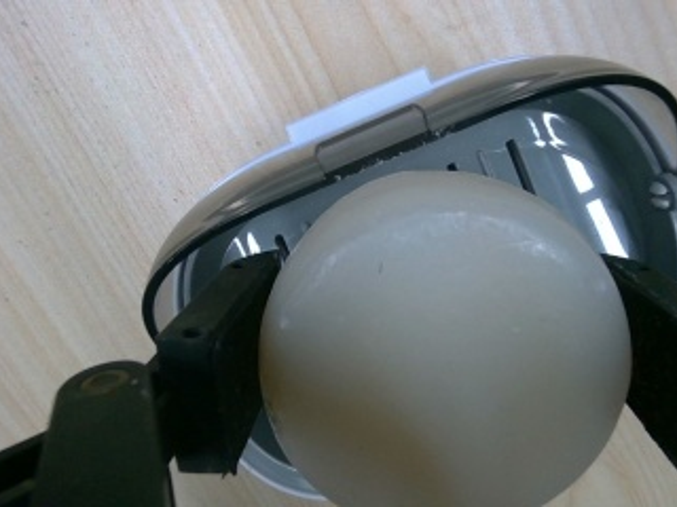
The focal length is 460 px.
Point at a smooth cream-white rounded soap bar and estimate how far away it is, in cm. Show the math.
Location: (447, 362)
Edge pixels: (261, 339), (627, 339)
Apparent size = 627 - 261 = 366 px
Physical size ≈ 6.1 cm
Distance = focal length · physical size / apparent size = 460 · 6.1 / 366 = 7.7 cm
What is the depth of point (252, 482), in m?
0.17
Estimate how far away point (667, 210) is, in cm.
14.8
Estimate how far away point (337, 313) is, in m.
0.07
